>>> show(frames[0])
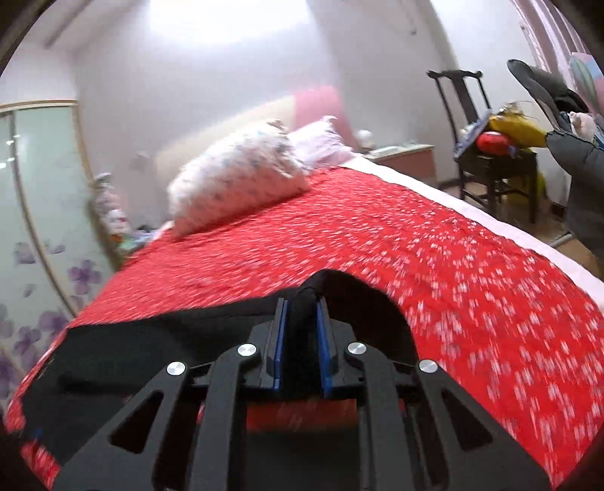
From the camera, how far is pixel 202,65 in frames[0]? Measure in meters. The camera sees pixel 202,65 in frames[0] at a depth of 1.33 m.
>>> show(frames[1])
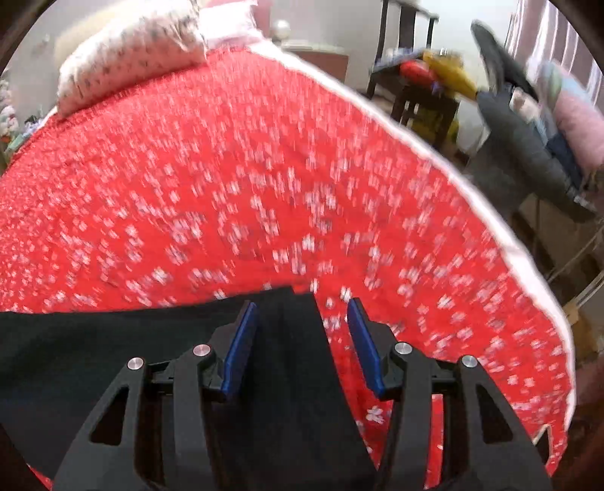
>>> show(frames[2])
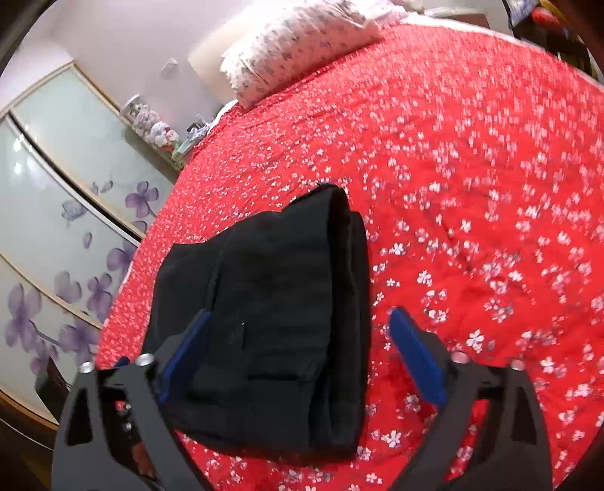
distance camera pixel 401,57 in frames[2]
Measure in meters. The distance between the lens and pixel 401,57 in frames[2] is 0.42 m.
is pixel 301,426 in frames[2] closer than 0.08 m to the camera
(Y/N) N
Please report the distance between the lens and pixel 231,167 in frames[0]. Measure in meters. From where the picture was taken, pixel 231,167 in frames[0] is about 0.94 m away.
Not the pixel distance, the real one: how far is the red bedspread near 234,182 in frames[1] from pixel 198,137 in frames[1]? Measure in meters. The estimated distance from pixel 198,137 in frames[1] to the red bedspread near 234,182 in frames[1] is 0.14 m.
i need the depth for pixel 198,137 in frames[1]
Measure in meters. The estimated depth of pixel 198,137 in frames[1] from the camera is 0.31 m.
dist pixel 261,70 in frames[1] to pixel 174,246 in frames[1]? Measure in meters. The real-world distance between pixel 261,70 in frames[1] and pixel 174,246 in frames[1] is approximately 0.68 m.
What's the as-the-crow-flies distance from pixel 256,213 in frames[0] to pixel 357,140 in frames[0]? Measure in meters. Pixel 256,213 in frames[0] and pixel 357,140 in frames[0] are 1.03 m apart.
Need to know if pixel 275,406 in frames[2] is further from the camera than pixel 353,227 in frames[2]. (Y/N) N
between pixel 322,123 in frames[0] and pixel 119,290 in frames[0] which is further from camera Between pixel 119,290 in frames[0] and pixel 322,123 in frames[0], the one that lies farther from the camera is pixel 322,123 in frames[0].
